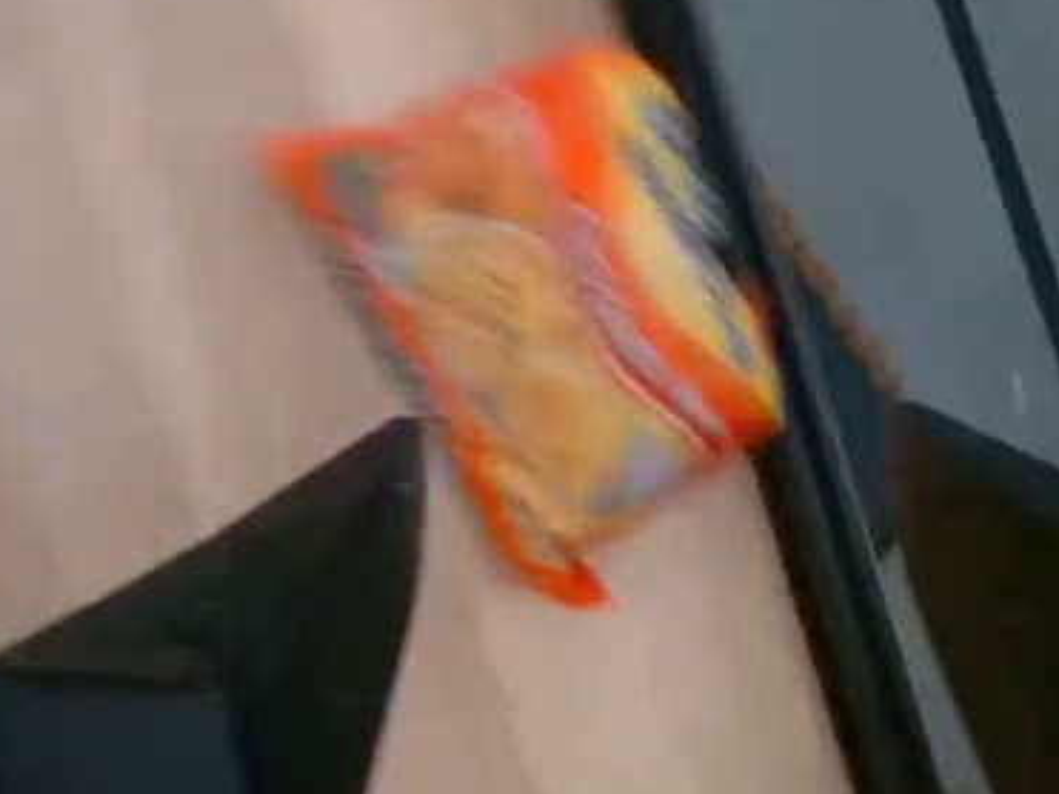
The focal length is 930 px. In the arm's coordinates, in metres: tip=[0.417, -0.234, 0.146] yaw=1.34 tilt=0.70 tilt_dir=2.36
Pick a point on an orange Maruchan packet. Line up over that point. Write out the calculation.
Orange Maruchan packet: at (518, 221)
Spot straight below the gripper: (368, 499)
Error right in the picture ≈ 0.027 m
Error up in the picture ≈ 0.069 m
Picture right, in the arm's axes = (cos(yaw), sin(yaw)) = (cos(1.34), sin(1.34)) = (0.229, 0.973)
Picture up, in the arm's axes = (-sin(yaw), cos(yaw)) = (-0.973, 0.229)
Move = error right × picture right + error up × picture up = 0.027 × (0.229, 0.973) + 0.069 × (-0.973, 0.229) = (-0.061, 0.042) m
New position = tip + move = (0.417, -0.234) + (-0.061, 0.042) = (0.356, -0.192) m
Distance to move = √((-0.061)² + 0.042²) = 0.074 m
Lined up before moving (within 0.02 m)? 0.074 ≥ 0.02, so no
